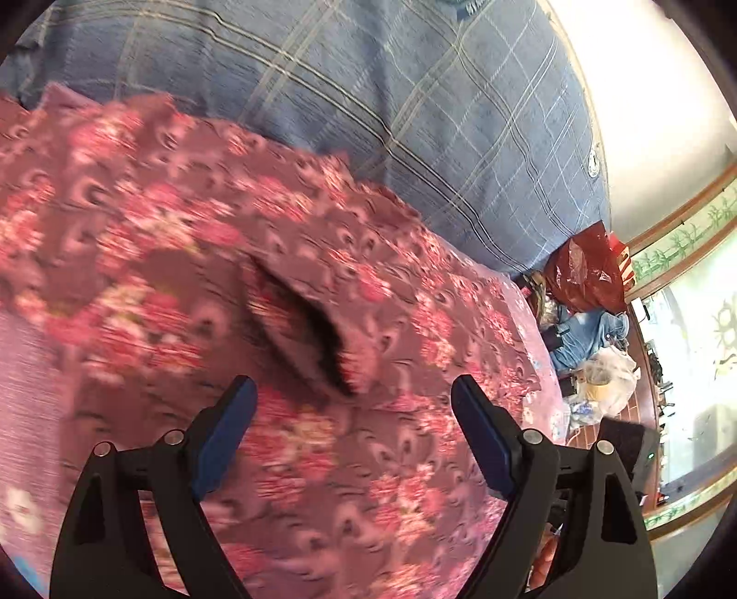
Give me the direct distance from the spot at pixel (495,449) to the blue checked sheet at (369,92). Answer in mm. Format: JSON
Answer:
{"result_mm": 280}
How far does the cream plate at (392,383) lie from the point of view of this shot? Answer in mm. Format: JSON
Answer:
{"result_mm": null}
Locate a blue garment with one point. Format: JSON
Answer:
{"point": [585, 337]}
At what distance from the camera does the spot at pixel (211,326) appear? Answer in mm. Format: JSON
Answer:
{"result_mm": 117}
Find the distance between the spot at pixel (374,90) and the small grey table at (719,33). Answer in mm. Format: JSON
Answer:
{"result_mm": null}
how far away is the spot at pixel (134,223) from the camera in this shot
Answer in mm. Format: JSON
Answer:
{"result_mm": 103}
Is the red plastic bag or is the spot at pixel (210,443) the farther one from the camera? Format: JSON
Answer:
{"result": "red plastic bag"}
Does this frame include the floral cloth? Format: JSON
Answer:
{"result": true}
